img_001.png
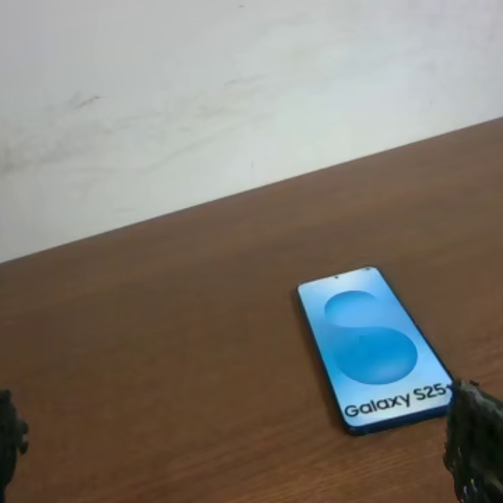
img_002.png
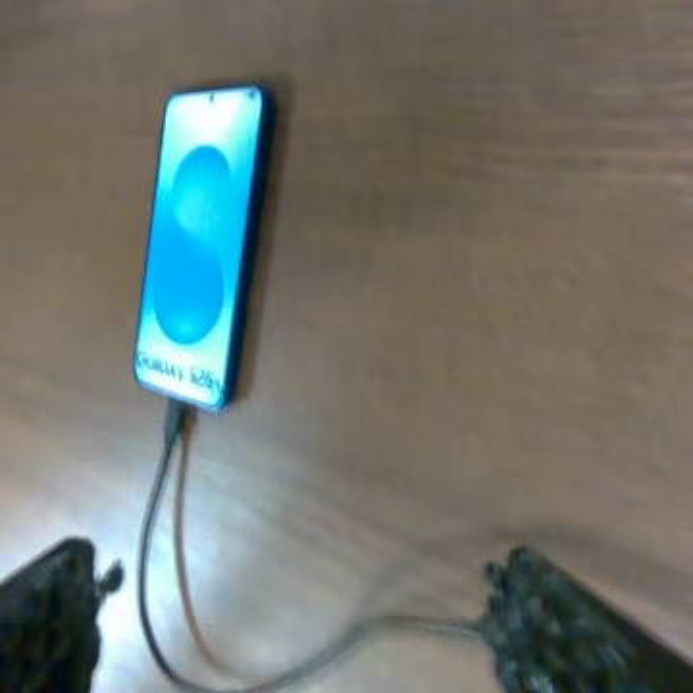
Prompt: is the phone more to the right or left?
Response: Left.

